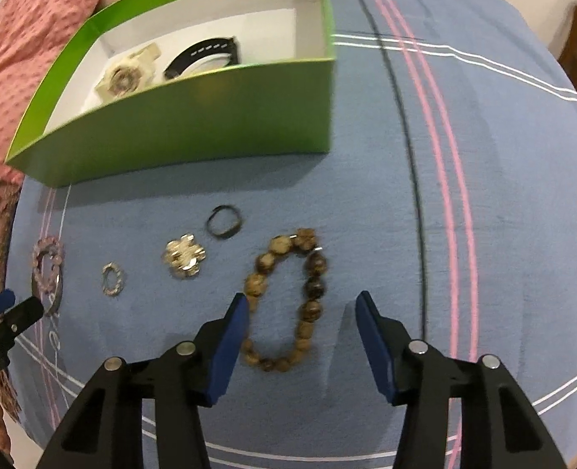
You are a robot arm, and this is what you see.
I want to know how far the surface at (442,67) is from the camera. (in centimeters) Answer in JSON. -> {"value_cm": 15.9}
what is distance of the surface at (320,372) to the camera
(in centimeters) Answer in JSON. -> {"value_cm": 12.3}
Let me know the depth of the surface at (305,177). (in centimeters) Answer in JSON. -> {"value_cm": 14.9}
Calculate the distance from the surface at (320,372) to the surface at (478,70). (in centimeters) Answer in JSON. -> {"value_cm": 28.0}
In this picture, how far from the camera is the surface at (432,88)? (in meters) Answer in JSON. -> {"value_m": 0.155}
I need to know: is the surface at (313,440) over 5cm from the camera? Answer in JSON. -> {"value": true}
